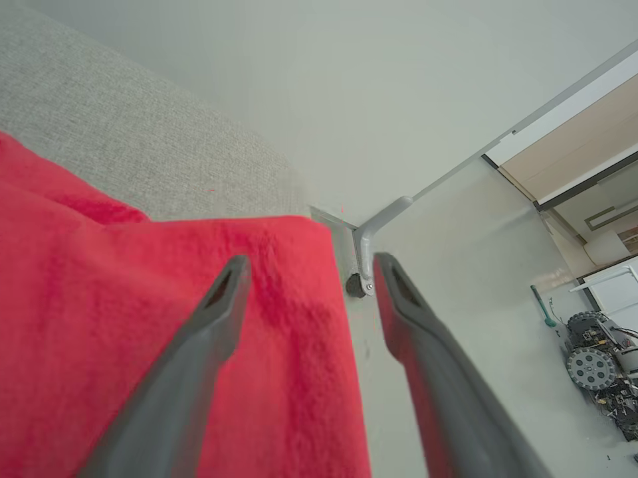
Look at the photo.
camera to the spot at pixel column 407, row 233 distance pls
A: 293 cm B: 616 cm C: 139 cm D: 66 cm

C

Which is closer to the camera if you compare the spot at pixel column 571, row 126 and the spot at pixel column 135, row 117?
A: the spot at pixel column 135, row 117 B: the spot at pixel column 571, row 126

A

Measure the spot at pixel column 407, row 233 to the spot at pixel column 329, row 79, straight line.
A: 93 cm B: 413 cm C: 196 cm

A

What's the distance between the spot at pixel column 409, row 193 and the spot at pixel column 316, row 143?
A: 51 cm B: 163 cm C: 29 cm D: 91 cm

C

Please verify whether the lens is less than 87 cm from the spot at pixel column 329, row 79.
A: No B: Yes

B

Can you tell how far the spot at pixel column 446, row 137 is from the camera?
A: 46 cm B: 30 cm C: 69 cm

C

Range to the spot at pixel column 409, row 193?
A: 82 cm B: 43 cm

A

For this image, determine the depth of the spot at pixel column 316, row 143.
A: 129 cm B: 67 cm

B

